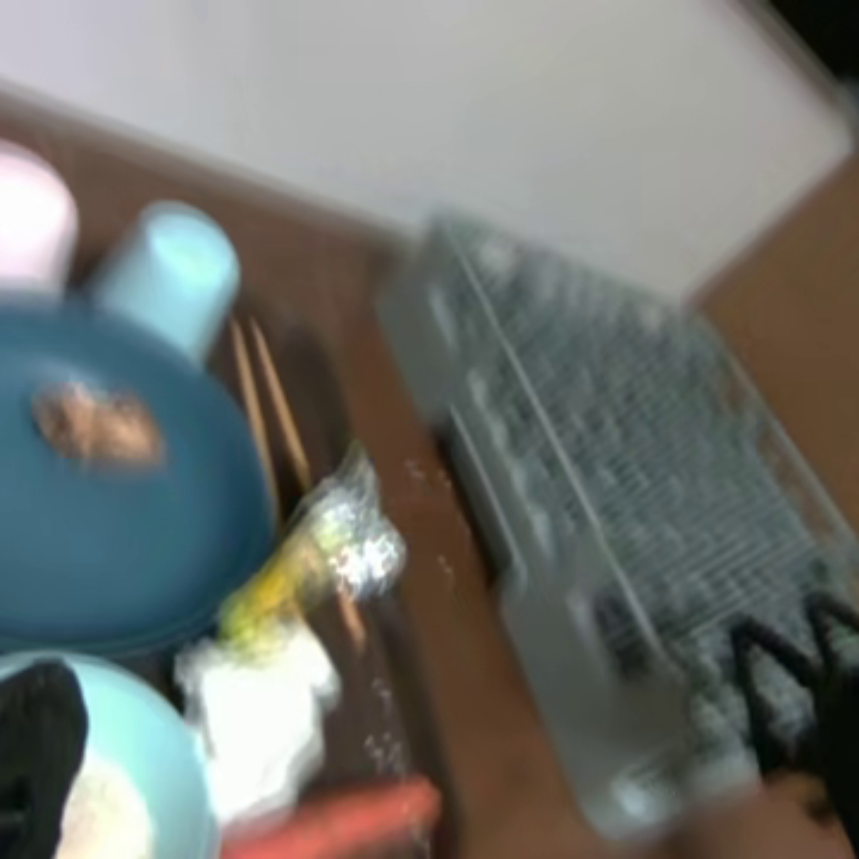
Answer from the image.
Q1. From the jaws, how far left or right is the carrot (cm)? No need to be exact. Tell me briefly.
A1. That's 5 centimetres to the left.

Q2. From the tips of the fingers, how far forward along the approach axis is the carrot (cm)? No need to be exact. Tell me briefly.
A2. I'd say 17 centimetres.

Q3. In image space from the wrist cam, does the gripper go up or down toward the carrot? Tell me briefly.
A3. It has to go down to point at the carrot.

